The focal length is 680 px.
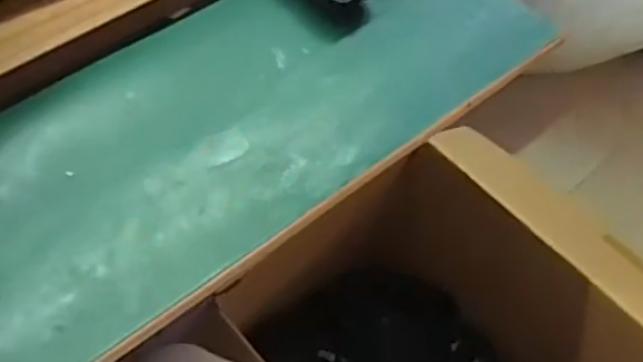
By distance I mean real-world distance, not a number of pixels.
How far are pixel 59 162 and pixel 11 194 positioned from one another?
0.116ft

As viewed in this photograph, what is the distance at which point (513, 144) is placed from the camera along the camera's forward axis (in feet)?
4.77

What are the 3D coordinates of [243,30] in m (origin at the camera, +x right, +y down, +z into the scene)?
(-0.060, -0.110, 0.495)

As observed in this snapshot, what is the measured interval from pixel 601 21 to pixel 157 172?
92.5 centimetres

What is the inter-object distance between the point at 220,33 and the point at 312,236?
0.49 metres

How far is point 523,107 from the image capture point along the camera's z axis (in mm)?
1432

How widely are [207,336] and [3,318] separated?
37.9 cm

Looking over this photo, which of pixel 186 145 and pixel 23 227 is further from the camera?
pixel 186 145

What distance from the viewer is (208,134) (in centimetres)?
45.1

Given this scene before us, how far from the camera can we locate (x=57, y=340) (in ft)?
1.19

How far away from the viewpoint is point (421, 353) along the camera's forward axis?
103.8cm

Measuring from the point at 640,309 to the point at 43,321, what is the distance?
2.451 feet

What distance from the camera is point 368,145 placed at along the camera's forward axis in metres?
0.47

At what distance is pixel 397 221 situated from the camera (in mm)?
1049

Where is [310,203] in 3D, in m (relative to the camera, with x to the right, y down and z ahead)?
(-0.009, 0.014, 0.436)

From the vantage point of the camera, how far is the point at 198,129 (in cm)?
45.1

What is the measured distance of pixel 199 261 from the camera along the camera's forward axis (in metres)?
0.40

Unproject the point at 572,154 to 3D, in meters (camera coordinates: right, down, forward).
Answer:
(0.510, -0.058, 1.499)

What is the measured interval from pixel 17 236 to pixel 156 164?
0.10 meters
